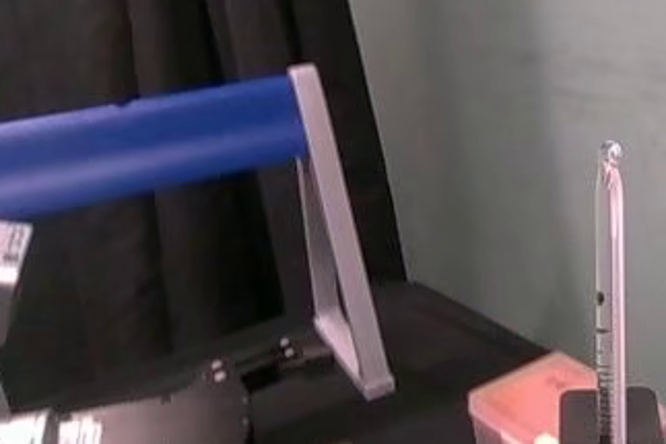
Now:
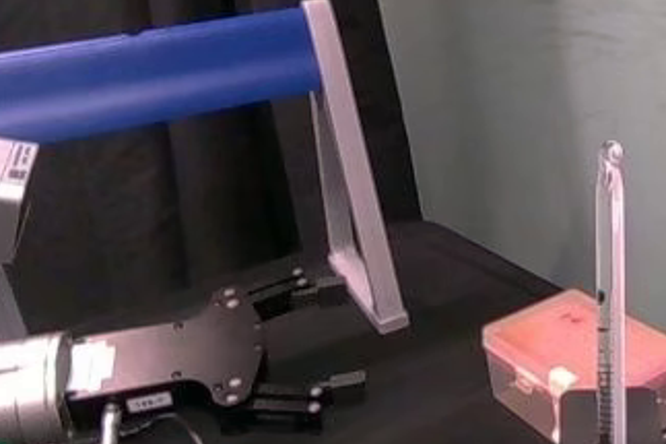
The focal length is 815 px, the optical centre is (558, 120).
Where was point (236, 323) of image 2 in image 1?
[223, 396]
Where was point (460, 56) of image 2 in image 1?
[444, 114]
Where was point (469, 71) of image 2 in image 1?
[453, 128]
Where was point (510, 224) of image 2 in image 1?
[495, 280]
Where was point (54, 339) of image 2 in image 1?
[41, 418]
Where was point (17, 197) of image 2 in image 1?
[11, 279]
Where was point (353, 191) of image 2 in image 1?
[339, 256]
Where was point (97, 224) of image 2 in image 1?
[79, 287]
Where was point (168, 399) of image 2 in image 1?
out of view
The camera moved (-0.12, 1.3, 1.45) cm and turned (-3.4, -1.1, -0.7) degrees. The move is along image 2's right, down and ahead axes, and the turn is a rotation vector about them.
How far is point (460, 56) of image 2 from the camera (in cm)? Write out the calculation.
In image 1: (444, 114)
Lens distortion: small
With the camera's turn undone = (444, 114) rotated by (3.4, 1.1, 0.7) degrees = (460, 64)
Disparity in y = 64 - 56 = 8 px, too small to triangulate
Depth by eye ~ 135.0 cm
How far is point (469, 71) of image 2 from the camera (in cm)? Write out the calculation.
In image 1: (453, 128)
Lens distortion: small
With the camera's turn undone = (453, 128) rotated by (3.4, 1.1, 0.7) degrees = (469, 78)
Disparity in y = 78 - 71 = 7 px, too small to triangulate
Depth by eye ~ 134.3 cm
